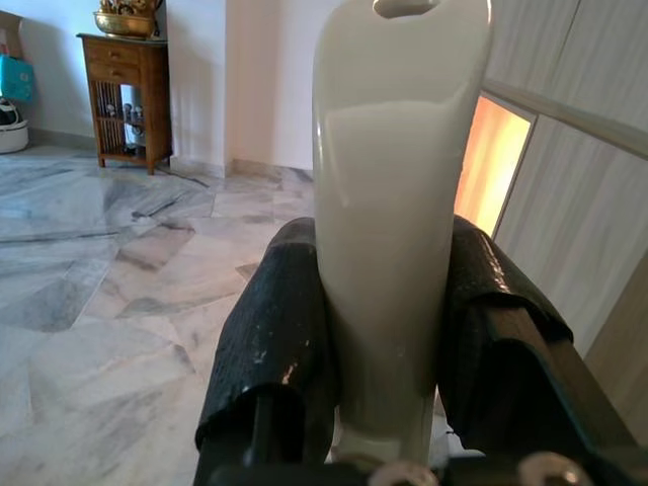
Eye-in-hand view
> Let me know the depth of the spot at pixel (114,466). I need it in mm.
850 mm
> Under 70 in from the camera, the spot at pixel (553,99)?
Yes
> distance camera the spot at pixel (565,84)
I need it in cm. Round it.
74 cm
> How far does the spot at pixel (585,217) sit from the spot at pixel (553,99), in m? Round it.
0.30 m
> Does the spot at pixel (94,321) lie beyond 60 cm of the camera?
Yes
